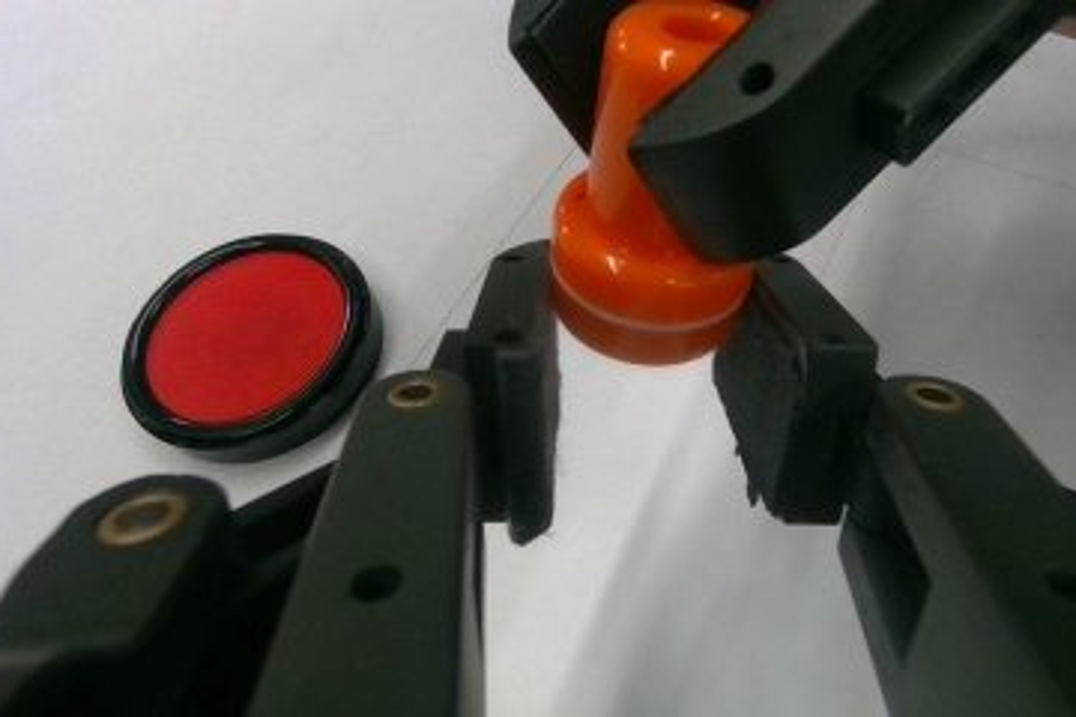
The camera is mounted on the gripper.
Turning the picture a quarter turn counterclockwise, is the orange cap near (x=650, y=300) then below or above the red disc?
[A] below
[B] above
B

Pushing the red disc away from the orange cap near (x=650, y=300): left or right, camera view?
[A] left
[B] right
A

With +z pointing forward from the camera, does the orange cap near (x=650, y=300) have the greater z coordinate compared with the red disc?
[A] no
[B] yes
A

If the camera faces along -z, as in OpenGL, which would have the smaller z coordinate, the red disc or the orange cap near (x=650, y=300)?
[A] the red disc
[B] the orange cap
A

